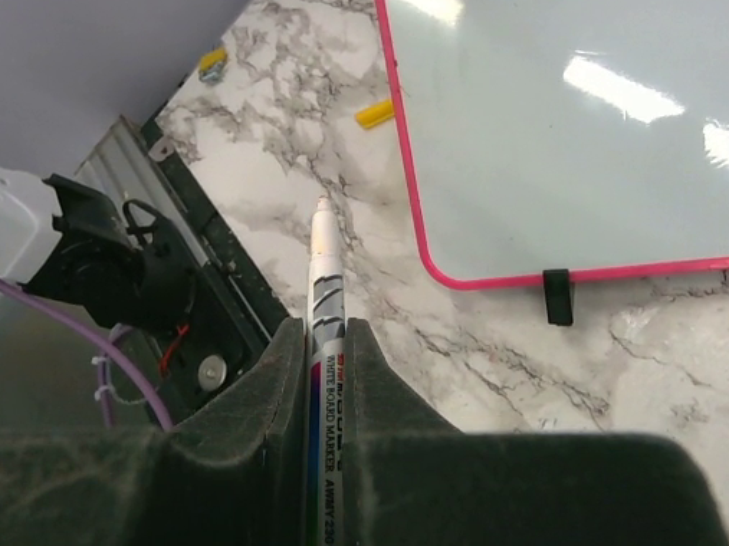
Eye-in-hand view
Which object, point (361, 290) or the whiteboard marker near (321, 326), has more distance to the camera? point (361, 290)
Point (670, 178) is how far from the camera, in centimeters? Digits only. 27.1
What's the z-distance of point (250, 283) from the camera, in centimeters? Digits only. 48.2
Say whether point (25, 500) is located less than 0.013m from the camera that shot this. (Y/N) N
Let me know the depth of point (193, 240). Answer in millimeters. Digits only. 528
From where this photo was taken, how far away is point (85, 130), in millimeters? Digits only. 650
